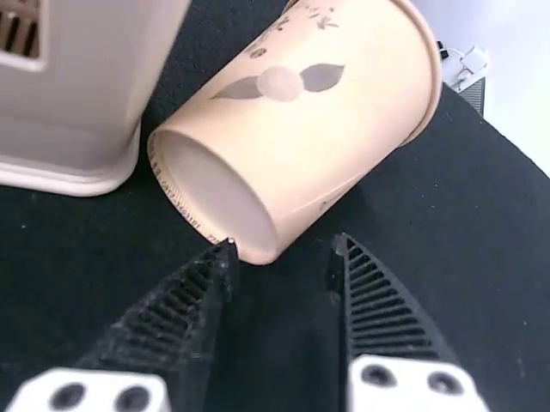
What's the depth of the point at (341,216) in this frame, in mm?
roughly 188 mm
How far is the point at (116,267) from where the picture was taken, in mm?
roughly 130 mm
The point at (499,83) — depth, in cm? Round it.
roughly 105 cm
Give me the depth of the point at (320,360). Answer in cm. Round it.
roughly 15 cm
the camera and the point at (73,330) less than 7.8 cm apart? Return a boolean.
false
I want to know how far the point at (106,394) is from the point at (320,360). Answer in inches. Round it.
roughly 4 in
